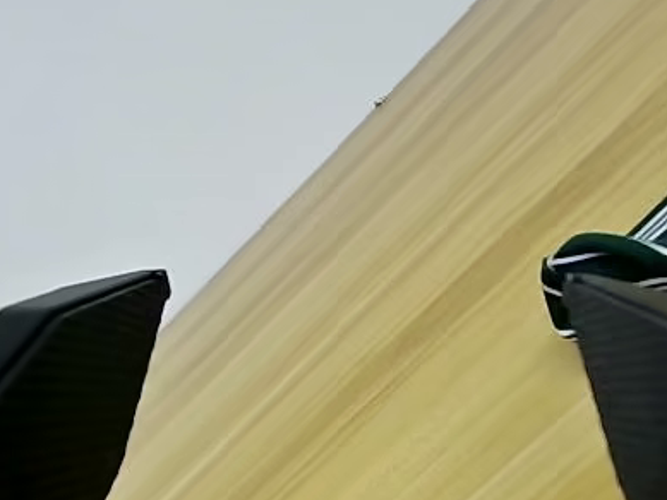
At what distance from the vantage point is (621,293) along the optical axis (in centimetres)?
7.5

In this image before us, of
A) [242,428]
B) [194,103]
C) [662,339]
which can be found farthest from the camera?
[194,103]

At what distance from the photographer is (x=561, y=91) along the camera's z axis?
0.38 m

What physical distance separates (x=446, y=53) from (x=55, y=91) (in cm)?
51.0

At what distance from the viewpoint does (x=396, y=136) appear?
1.927 ft

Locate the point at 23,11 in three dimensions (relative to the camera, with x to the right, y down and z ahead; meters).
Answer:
(-0.382, -0.295, 0.642)

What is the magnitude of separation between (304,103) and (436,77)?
0.614 ft

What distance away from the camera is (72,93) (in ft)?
2.23

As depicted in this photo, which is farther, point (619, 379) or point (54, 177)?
point (54, 177)

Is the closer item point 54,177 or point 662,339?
point 662,339

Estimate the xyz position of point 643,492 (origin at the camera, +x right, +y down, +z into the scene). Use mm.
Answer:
(43, 34, 73)

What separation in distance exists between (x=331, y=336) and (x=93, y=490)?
31.2 cm

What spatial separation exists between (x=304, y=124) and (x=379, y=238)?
347mm

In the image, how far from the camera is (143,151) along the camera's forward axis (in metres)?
0.72

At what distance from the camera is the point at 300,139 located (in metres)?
0.74

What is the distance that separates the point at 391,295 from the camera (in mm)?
358

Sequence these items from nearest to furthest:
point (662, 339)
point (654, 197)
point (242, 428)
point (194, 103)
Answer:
1. point (662, 339)
2. point (654, 197)
3. point (242, 428)
4. point (194, 103)

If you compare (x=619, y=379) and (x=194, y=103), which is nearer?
(x=619, y=379)

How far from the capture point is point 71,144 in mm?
703

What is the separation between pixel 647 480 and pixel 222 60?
70.2 centimetres

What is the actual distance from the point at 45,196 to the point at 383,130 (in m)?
0.47

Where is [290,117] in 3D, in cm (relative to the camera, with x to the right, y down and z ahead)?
(-6.0, -18.6, 72.2)

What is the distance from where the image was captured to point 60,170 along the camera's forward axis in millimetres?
714
